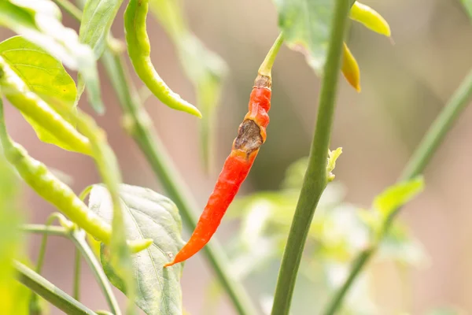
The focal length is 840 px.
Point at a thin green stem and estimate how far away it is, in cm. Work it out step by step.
Position in the image: (45, 242)
Opposite edges: (36, 272), (54, 213)
Size in pixels = sqrt((54 - 36)**2 + (272 - 213)**2) = 62 px
Physical size ~ 2.2 cm
Depth = focal length * physical size / size in pixels = 840 * 2.2 / 62 = 29.8 cm
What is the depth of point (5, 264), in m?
0.189
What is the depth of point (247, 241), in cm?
51.1
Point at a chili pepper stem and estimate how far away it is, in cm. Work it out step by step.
Position in the image: (271, 57)
Opposite edges: (262, 75), (282, 33)
Size in pixels = sqrt((282 - 262)**2 + (75 - 33)**2) = 47 px
Physical size ~ 1.5 cm
Depth = focal length * physical size / size in pixels = 840 * 1.5 / 47 = 26.8 cm
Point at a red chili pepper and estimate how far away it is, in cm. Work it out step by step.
Position in the image: (236, 160)
Opposite edges: (182, 261), (282, 35)
Size in pixels = sqrt((282 - 182)**2 + (261 - 35)**2) = 247 px
Physical size ~ 7.7 cm
Depth = focal length * physical size / size in pixels = 840 * 7.7 / 247 = 26.2 cm
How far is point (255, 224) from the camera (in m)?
0.514
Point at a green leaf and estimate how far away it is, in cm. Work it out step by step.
Position in the image: (397, 195)
Opposite edges: (375, 209), (423, 180)
Size in pixels = sqrt((423 - 375)**2 + (209 - 180)**2) = 56 px
Physical size ~ 2.5 cm
Depth = focal length * physical size / size in pixels = 840 * 2.5 / 56 = 37.5 cm
